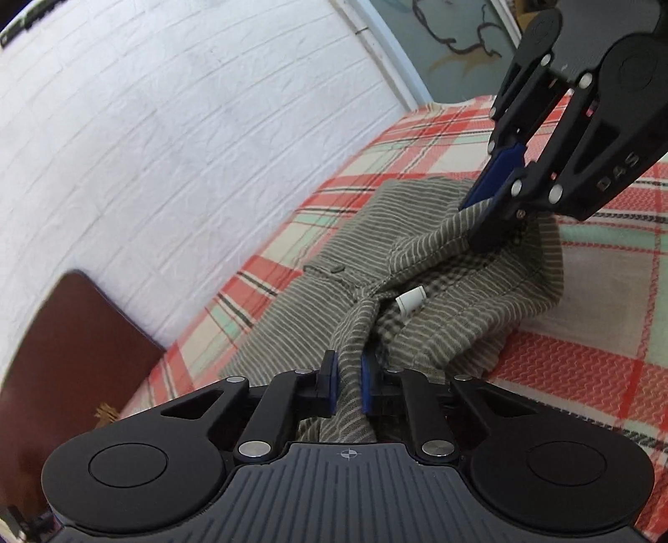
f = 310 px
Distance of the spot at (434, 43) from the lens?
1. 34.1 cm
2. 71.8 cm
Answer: 2.
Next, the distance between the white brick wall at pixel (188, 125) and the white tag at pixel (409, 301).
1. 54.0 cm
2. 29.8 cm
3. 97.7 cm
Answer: 1.
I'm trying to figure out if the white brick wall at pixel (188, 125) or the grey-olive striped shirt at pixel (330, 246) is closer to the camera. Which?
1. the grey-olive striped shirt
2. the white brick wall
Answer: 1.
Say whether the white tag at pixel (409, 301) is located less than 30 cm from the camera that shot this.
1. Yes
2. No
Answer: 1.
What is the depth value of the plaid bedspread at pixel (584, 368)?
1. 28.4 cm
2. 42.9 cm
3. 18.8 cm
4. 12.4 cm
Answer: 4.
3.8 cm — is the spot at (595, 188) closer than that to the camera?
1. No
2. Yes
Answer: 1.
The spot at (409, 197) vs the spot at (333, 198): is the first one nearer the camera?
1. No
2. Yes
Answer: 2.
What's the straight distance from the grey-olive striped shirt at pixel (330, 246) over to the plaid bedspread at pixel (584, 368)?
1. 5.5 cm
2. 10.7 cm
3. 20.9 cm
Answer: 3.
